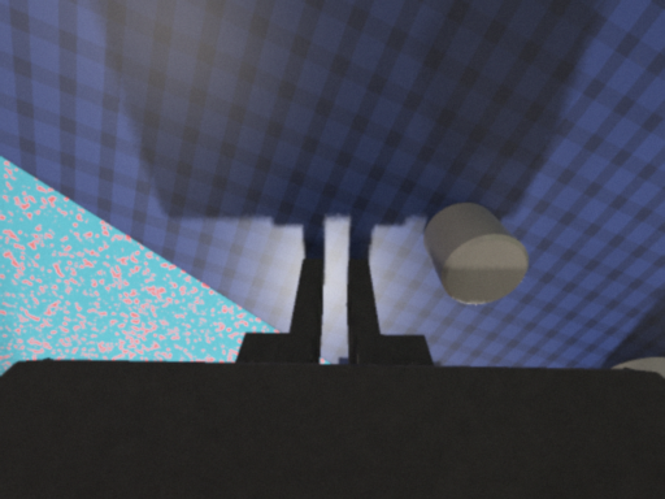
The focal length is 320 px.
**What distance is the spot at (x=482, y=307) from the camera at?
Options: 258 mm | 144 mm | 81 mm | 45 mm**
144 mm

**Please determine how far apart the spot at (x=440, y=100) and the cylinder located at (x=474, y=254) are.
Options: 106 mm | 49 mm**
49 mm

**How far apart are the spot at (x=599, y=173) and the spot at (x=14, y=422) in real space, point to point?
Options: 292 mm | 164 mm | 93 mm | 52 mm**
164 mm

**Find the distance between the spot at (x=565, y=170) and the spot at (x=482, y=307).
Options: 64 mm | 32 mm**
64 mm

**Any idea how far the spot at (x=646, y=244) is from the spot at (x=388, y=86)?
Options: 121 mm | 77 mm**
121 mm

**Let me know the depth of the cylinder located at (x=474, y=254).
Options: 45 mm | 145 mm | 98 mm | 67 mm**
98 mm

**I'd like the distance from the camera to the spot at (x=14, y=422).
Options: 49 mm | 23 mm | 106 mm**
49 mm

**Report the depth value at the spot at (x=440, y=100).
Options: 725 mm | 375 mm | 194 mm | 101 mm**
101 mm

